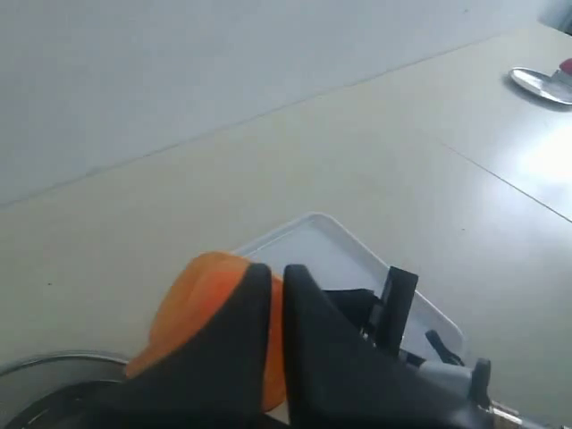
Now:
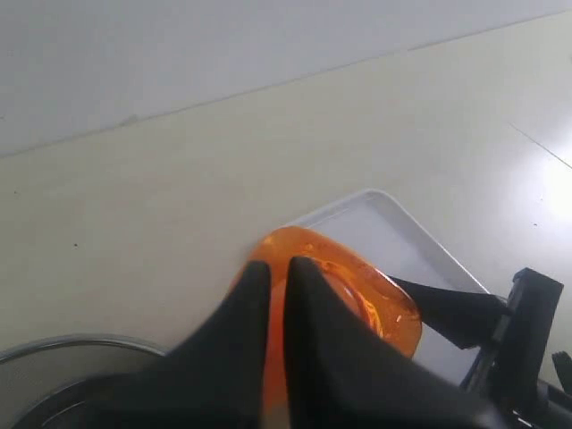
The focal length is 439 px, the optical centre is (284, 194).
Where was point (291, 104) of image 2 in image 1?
[242, 141]
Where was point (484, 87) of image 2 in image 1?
[418, 112]
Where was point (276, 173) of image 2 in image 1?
[228, 204]
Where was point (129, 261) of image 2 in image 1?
[96, 292]
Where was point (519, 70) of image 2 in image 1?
[450, 94]
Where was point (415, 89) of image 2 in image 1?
[354, 120]
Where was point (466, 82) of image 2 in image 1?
[402, 109]
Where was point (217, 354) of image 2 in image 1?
on the gripper
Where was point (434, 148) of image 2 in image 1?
[372, 171]
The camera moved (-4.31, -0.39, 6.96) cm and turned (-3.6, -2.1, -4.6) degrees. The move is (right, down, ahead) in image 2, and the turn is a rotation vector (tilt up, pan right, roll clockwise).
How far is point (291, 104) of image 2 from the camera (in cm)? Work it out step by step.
Same point in image 1: (242, 141)
Lens distortion: small
Corrected for the turn = (242, 141) rotated by (3.6, 2.1, 4.6) degrees = (263, 110)
Shift in x = 263 - 291 = -28 px
Pixels from centre = 263 - 284 = -21 px
Depth = (focal length * move right - pixels from centre * move ahead) / shift = (439 * (-4.31) - (-21) * 6.96) / (-28) = (-1892.09 - (-146.16)) / (-28) = -1745.93 / (-28) = 62.4 cm
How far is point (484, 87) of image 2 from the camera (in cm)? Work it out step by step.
Same point in image 1: (418, 112)
Lens distortion: small
Corrected for the turn = (418, 112) rotated by (3.6, 2.1, 4.6) degrees = (445, 94)
Shift in x = 445 - 484 = -39 px
Pixels from centre = 445 - 284 = 161 px
Depth = (focal length * move right - pixels from centre * move ahead) / shift = (439 * (-4.31) - 161 * 6.96) / (-39) = (-1892.09 - 1120.56) / (-39) = -3012.65 / (-39) = 77.2 cm
